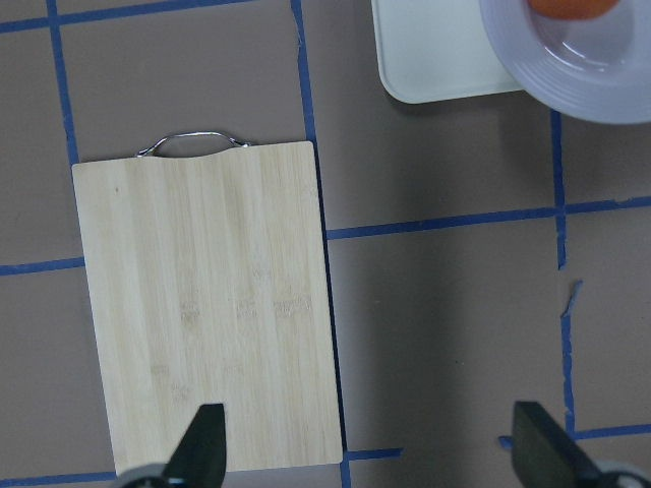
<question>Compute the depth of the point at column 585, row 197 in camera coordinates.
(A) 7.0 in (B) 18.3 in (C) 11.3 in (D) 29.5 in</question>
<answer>B</answer>
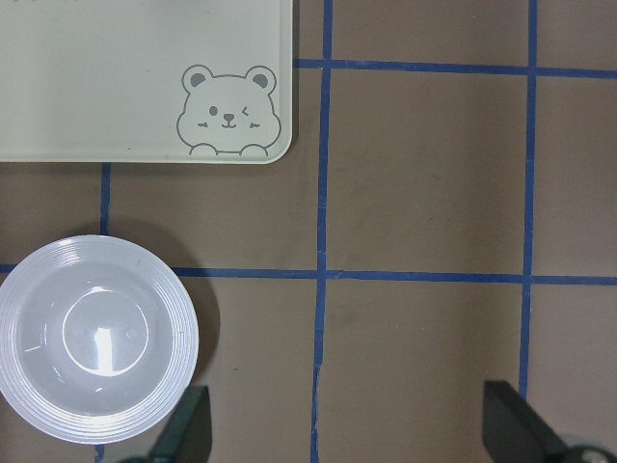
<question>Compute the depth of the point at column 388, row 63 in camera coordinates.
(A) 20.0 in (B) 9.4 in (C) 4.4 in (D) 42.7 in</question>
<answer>A</answer>
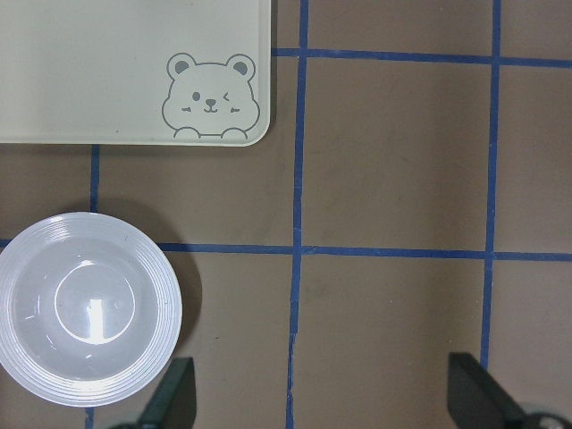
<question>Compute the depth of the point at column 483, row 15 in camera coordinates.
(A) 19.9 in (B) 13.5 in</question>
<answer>A</answer>
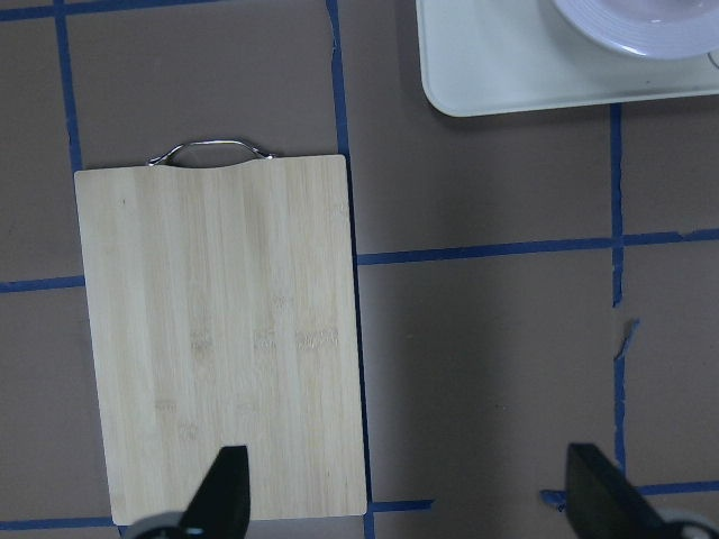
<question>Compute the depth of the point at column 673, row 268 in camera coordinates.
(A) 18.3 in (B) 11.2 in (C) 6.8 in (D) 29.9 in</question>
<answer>A</answer>
